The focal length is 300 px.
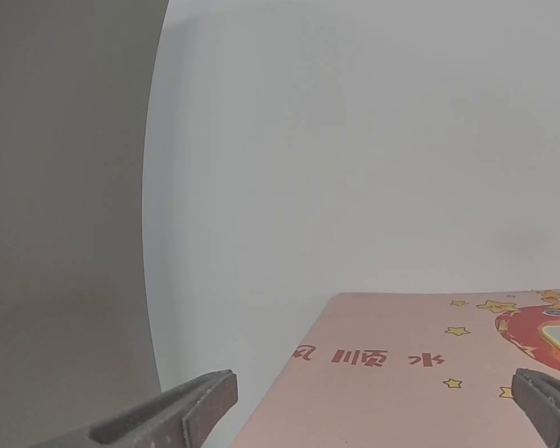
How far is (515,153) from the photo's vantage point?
546 mm

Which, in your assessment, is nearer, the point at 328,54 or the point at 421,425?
the point at 421,425

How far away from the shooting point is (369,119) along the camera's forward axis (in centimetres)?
66.1

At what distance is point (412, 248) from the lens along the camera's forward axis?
62.8cm

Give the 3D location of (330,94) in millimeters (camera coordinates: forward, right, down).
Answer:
(690, 111, -317)

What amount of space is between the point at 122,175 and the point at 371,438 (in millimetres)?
588

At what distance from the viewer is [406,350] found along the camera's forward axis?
347mm

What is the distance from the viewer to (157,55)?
0.862 meters

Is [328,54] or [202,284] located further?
[202,284]

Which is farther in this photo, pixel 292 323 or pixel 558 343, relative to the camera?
pixel 292 323

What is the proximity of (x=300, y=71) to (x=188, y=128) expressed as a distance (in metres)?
0.337

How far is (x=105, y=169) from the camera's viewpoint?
1.722ft

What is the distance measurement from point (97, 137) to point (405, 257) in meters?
0.666

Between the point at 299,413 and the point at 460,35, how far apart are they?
85.2 centimetres

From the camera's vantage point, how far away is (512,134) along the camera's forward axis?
0.548 m

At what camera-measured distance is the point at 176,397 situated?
0.270 feet

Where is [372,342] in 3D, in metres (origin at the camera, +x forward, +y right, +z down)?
(0.386, 0.124, 0.168)

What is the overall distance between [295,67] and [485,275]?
0.695 m

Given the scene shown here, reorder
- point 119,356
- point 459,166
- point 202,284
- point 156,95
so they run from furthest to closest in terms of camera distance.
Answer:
point 156,95
point 202,284
point 459,166
point 119,356

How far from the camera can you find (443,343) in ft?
1.134

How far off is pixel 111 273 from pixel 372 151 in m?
0.597

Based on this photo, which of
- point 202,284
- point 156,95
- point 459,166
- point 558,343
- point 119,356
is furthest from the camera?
point 156,95

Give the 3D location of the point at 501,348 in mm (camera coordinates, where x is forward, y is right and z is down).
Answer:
(296, 278, 166)
